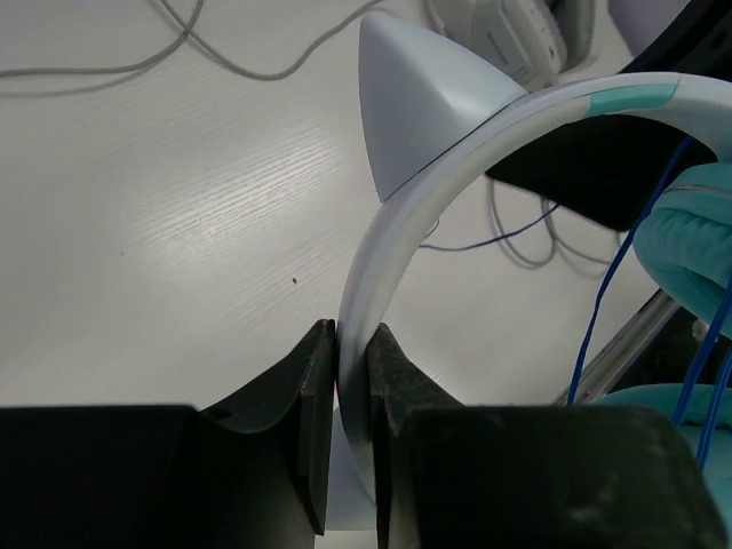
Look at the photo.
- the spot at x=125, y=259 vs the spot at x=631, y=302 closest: the spot at x=125, y=259
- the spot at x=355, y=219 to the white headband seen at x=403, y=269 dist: 31.1 centimeters
